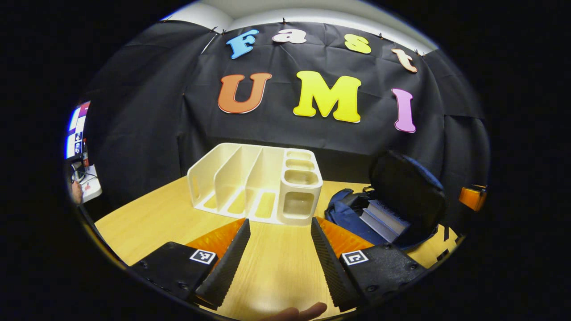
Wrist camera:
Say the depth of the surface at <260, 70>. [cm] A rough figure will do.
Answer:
Somewhere near 62 cm.
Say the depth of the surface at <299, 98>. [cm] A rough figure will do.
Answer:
Somewhere near 64 cm.
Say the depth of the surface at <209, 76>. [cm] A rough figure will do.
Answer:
Somewhere near 63 cm.
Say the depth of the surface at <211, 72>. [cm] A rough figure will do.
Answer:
Somewhere near 62 cm.
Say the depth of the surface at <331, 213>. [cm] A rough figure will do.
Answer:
Somewhere near 36 cm.
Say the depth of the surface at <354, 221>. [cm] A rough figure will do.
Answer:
Somewhere near 33 cm.
